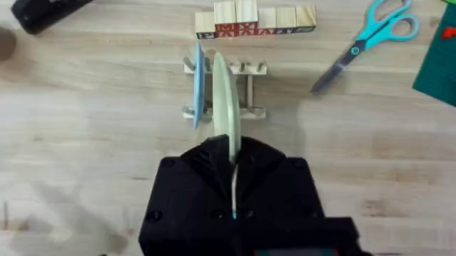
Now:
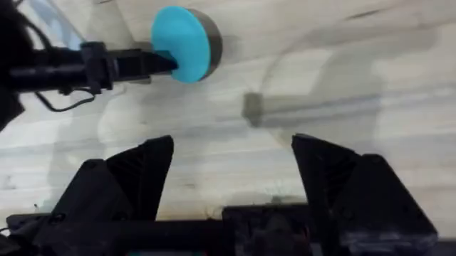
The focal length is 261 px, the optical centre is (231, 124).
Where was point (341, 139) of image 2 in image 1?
out of view
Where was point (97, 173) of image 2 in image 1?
on the gripper
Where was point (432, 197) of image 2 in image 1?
out of view
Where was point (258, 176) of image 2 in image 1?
out of view
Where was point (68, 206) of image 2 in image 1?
on the gripper
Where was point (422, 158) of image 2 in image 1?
out of view
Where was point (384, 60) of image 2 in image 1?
out of view
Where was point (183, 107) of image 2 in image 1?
out of view
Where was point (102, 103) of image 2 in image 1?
out of view
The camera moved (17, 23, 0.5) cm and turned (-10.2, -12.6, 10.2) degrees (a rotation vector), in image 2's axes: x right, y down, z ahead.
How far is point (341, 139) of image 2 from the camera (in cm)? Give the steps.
Same point in image 1: out of view, so can't triangulate
Depth by eye ≈ 40.2 cm
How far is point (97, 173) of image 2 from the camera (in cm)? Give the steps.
Same point in image 1: it moves with the camera, so can't triangulate
Depth by eye ≈ 13.5 cm
